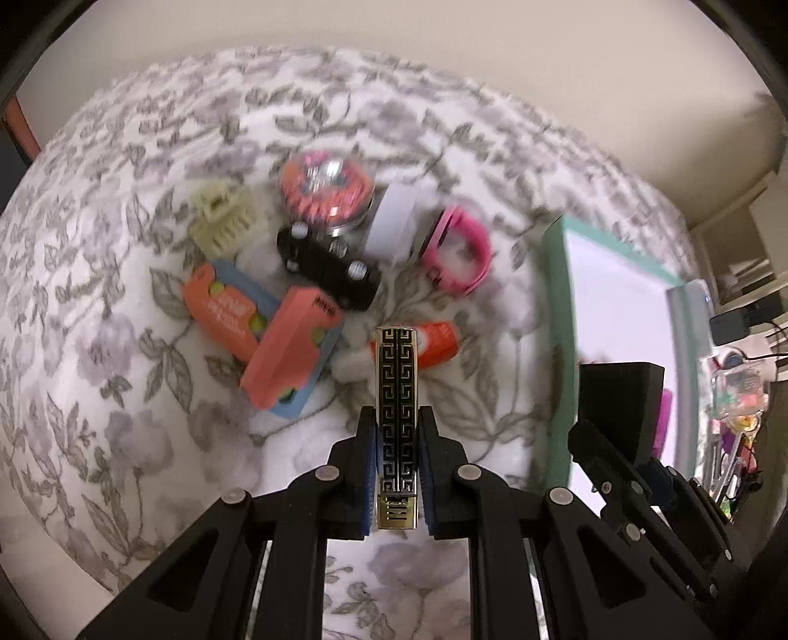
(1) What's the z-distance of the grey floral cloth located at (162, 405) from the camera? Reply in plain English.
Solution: In this image, the depth of the grey floral cloth located at (162, 405) is roughly 153 mm.
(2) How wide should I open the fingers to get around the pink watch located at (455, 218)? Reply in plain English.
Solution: From the image, the width of the pink watch located at (455, 218) is estimated at 49 mm.
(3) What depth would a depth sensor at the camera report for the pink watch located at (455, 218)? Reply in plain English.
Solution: The distance from the camera to the pink watch located at (455, 218) is 211 mm.
